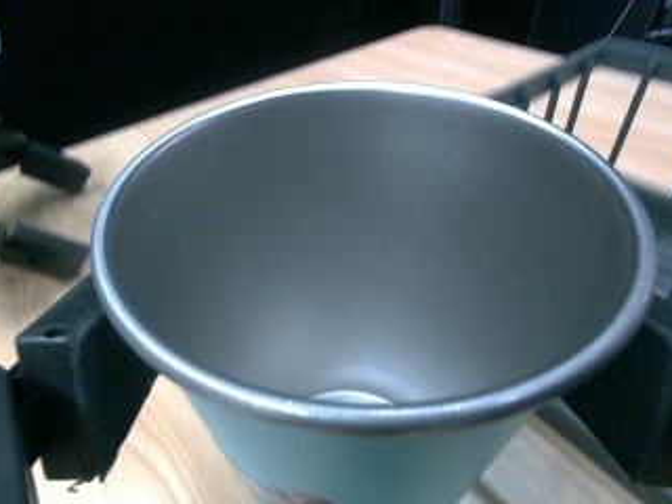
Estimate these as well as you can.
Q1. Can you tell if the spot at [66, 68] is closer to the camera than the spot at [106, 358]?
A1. No

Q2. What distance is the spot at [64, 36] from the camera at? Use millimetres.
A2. 789 millimeters

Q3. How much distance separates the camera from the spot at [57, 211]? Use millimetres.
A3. 303 millimeters

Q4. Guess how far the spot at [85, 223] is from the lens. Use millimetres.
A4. 291 millimeters

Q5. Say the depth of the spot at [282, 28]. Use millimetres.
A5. 1094 millimeters

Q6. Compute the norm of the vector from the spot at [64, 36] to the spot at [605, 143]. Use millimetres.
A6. 880 millimeters

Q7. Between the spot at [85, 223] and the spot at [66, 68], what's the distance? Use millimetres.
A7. 708 millimeters

